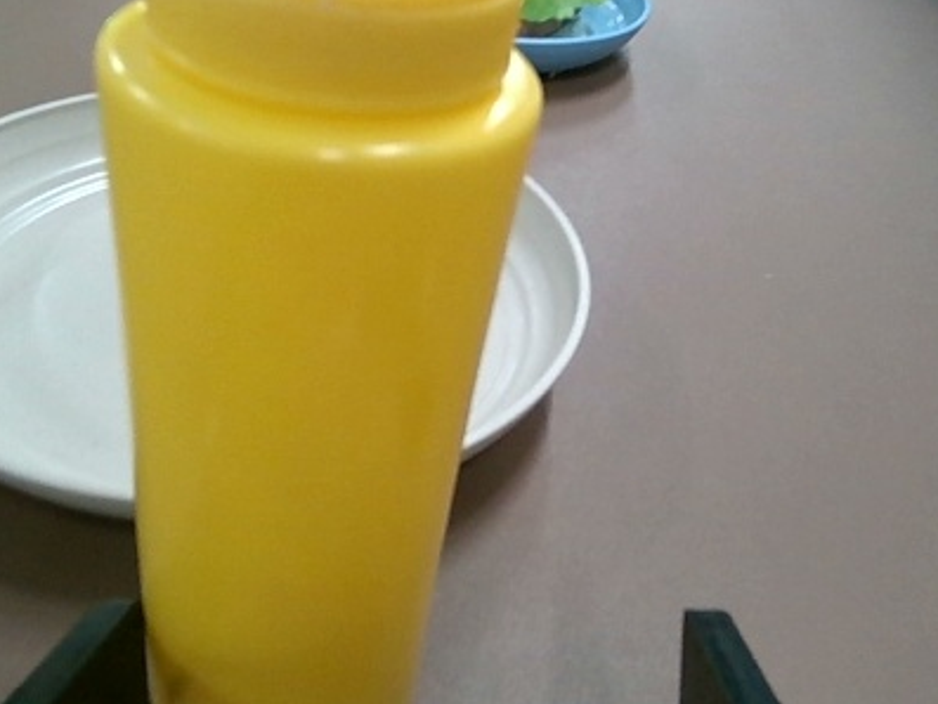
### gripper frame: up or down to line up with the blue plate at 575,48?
Up

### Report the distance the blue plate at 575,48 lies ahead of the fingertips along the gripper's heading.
28.2 centimeters

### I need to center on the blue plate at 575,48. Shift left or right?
Right

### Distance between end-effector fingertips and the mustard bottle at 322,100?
11.1 centimeters

